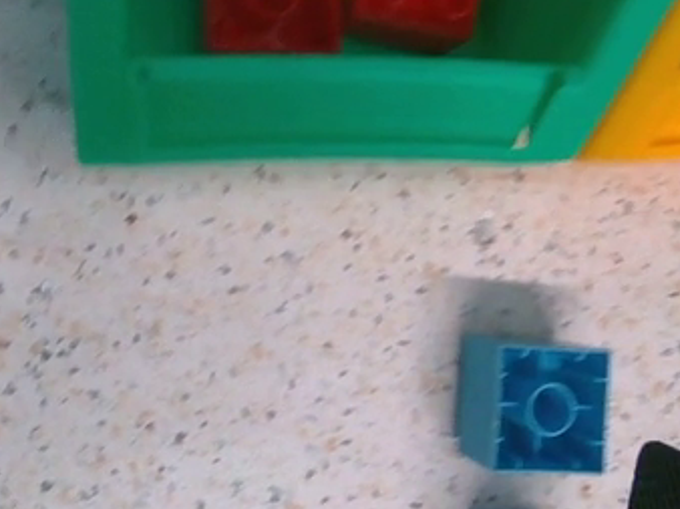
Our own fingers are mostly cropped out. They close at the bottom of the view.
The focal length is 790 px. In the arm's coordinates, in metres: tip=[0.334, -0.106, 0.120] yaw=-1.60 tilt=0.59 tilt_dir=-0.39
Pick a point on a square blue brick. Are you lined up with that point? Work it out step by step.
Square blue brick: pixel (536, 405)
Going straight down, the gripper lands at: (161, 368)
Offset right in the image ≈ 0.094 m
Offset up in the image ≈ -0.009 m
Image right, in the arm's axes = (cos(yaw), sin(yaw)) = (cos(-1.60), sin(-1.60)) = (-0.029, -1.000)
Image up, in the arm's axes = (-sin(yaw), cos(yaw)) = (1.000, -0.029)
Move = offset right × image right + offset up × image up = 0.094 × (-0.029, -1.000) + (-0.009) × (1.000, -0.029) = (-0.012, -0.094) m
New position = tip + move = (0.334, -0.106) + (-0.012, -0.094) = (0.322, -0.200) m
Distance to move = √((-0.012)² + (-0.094)²) = 0.095 m
Lined up (within 0.02 m)? 0.095 ≥ 0.02, so no
